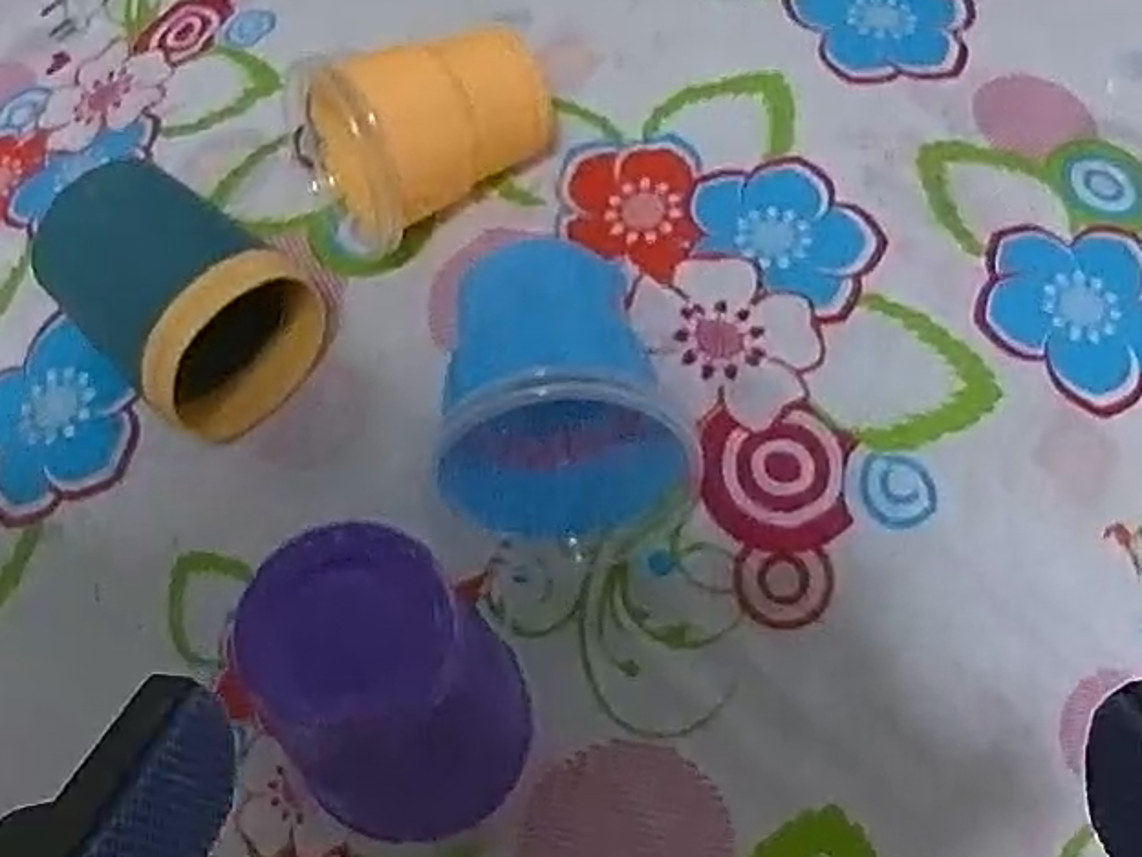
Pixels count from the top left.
Any idea how wide the orange cup at (x=416, y=130) is? Roughly is fine.
6cm.
I'm trying to tell which is farther from the camera, the orange cup at (x=416, y=130) or the purple cup at (x=396, y=700).
The orange cup.
Please estimate how far the purple cup at (x=396, y=700) lies from the orange cup at (x=416, y=130). Roughly is fine.
21cm.
